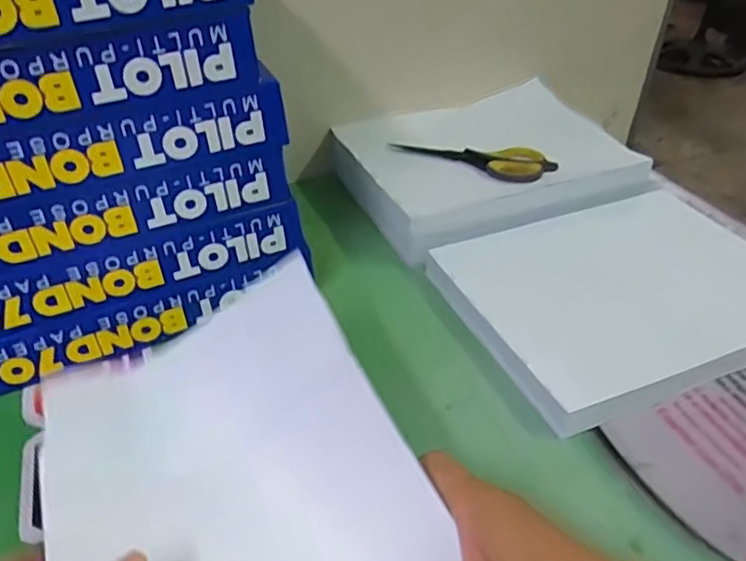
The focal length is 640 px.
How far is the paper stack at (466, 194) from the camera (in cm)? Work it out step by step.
Opposite edges: (375, 225), (649, 157)
Physical span: about 30.7 cm
Span in the image = sqrt((649 - 375)^2 + (225 - 157)^2) = 282 px
Depth = focal length * physical span / span in the image = 640 * 30.7 / 282 = 69.7 cm
